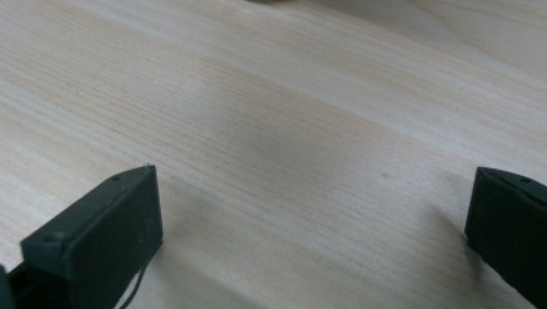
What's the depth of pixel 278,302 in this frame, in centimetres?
9.1 centimetres
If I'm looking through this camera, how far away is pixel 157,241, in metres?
0.087 metres
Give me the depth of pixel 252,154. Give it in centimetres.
11.2 centimetres
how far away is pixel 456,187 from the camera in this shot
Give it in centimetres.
10.4 centimetres
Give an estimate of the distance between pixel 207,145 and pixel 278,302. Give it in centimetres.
5.6 centimetres
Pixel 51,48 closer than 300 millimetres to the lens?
yes
